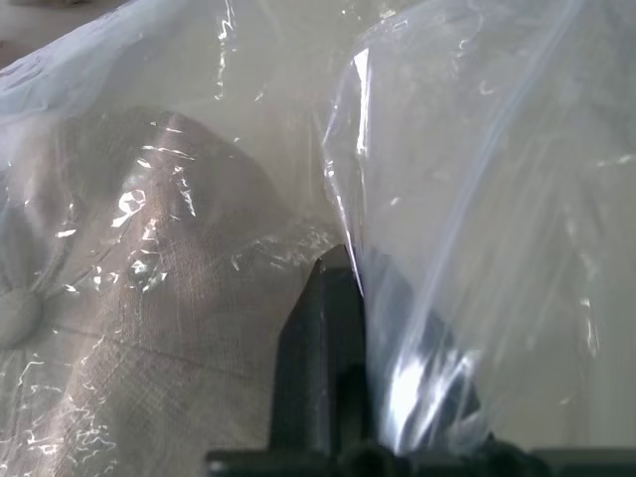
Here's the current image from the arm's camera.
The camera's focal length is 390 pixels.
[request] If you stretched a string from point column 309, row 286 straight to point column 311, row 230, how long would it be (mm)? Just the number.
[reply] 33
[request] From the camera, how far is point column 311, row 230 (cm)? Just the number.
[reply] 10.7
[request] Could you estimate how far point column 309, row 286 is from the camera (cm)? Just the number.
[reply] 7.6
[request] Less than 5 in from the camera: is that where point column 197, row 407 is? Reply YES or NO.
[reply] YES
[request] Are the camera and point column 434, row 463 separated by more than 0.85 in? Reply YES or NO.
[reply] YES
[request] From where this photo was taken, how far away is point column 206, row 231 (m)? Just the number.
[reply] 0.101
